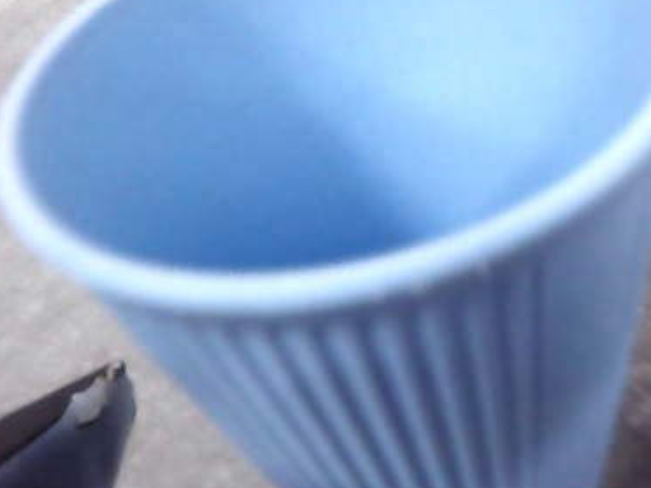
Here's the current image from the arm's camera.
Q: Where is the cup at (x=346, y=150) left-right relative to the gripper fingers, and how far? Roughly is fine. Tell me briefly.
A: It comes to 12 millimetres left.
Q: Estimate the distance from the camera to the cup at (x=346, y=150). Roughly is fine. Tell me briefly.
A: 143 millimetres or so.
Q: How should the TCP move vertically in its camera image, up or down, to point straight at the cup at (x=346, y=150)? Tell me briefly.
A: The answer is up.
